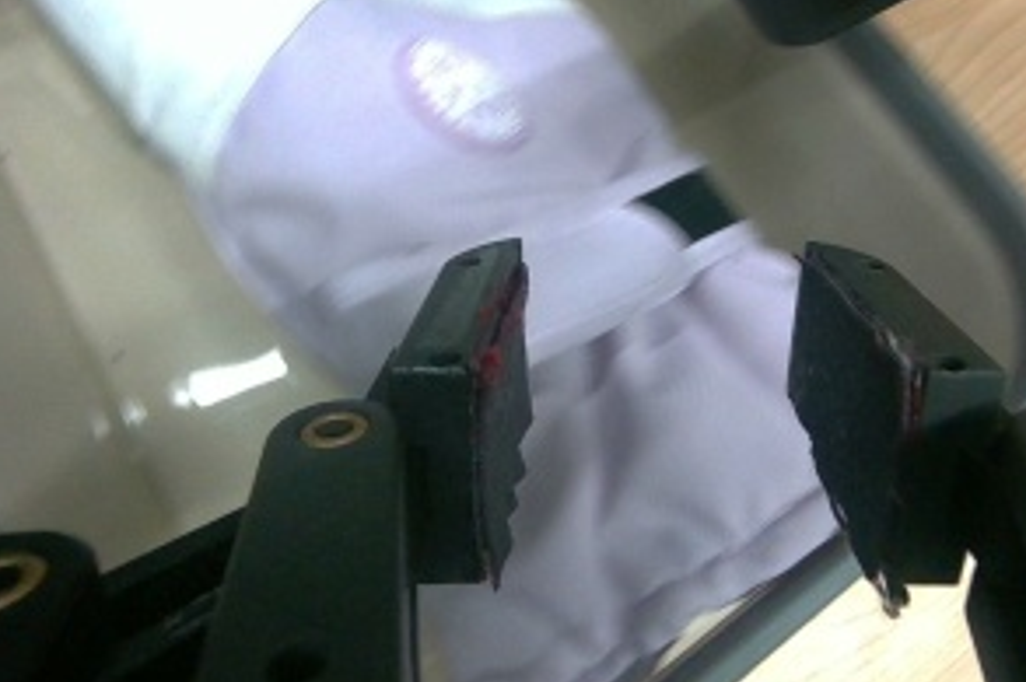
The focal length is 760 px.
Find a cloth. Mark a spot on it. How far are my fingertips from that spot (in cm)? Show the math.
Where the fingertips would meet: at (656, 330), depth ≈ 11.4 cm
Cloth: at (393, 106), depth ≈ 14.7 cm
Ahead = object depth - fingertip depth = 14.7 - 11.4 = 3.3 cm
Right of the fingertips ≈ -4.8 cm
Down from the fingertips ≈ -4.1 cm
Total distance = √(ahead² + right² + down²) = √(3.3² + (-4.8)² + (-4.1)²) = 7.1 cm
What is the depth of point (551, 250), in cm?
14.4
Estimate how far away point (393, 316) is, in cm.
12.1
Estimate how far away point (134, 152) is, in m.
0.218
